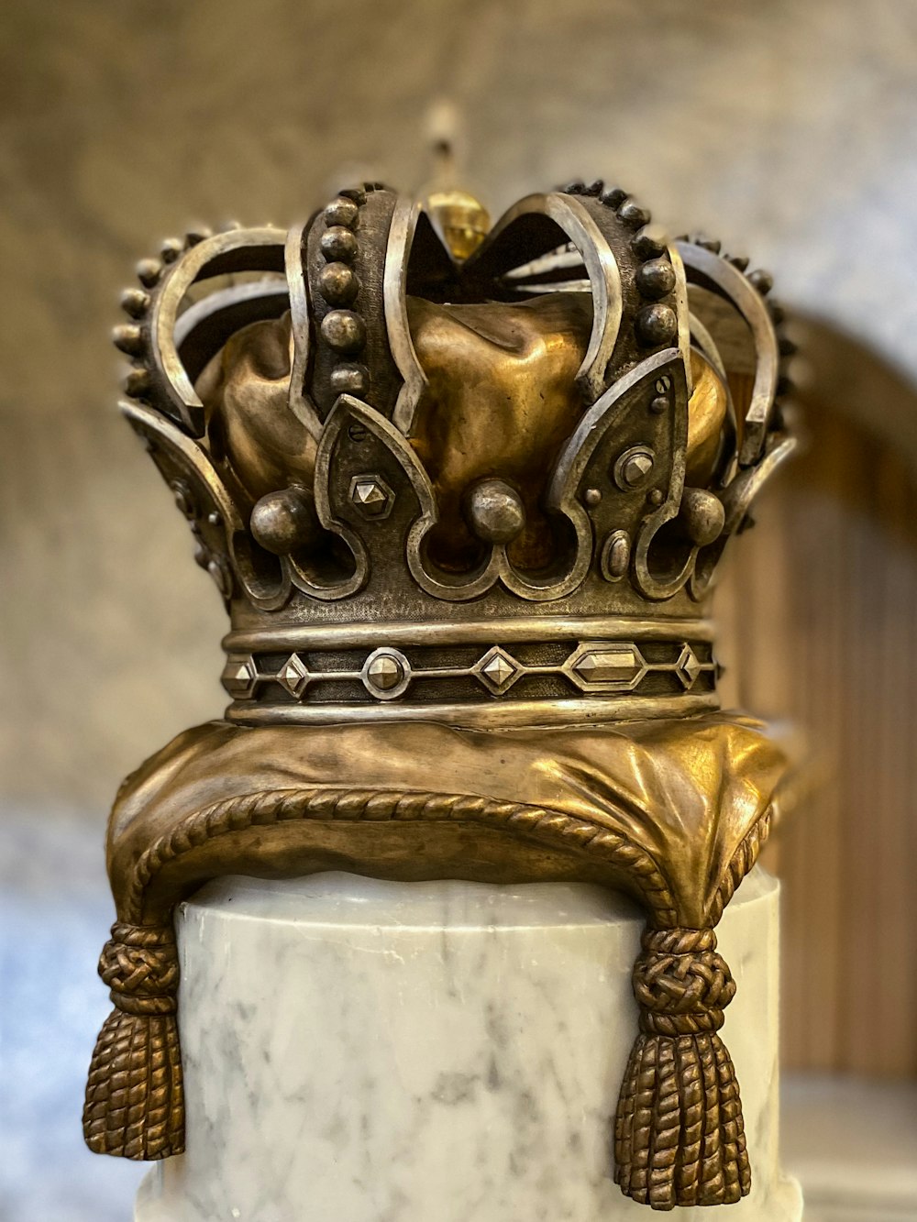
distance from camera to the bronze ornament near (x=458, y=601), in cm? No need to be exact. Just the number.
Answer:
86
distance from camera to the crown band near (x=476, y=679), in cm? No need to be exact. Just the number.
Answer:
86
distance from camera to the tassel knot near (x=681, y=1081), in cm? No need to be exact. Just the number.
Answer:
79
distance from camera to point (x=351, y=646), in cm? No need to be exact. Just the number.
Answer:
87
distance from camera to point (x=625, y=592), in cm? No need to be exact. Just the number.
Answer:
89
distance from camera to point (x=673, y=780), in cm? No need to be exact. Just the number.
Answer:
82
